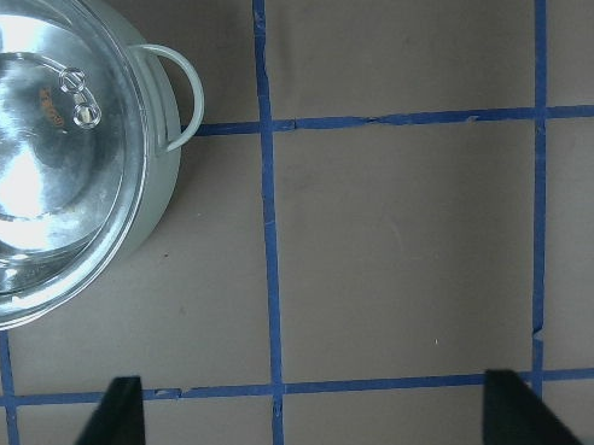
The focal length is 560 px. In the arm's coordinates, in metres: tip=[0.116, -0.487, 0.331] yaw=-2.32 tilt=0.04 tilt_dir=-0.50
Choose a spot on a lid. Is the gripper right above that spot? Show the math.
Lid: pixel (15, 141)
Spot straight below the gripper: (287, 228)
Error right in the picture ≈ -0.207 m
Error up in the picture ≈ 0.079 m
Picture right, in the arm's axes = (cos(yaw), sin(yaw)) = (cos(-2.32), sin(-2.32)) = (-0.681, -0.732)
Picture up, in the arm's axes = (-sin(yaw), cos(yaw)) = (0.732, -0.681)
Move = error right * picture right + error up * picture up = -0.207 * (-0.681, -0.732) + 0.079 * (0.732, -0.681) = (0.199, 0.098) m
Target = tip + move = (0.116, -0.487) + (0.199, 0.098) = (0.315, -0.389) m
Length of the move = sqrt(0.199^2 + 0.098^2) = 0.222 m
Lined up (within 0.02 m)? 0.222 >= 0.02, so no
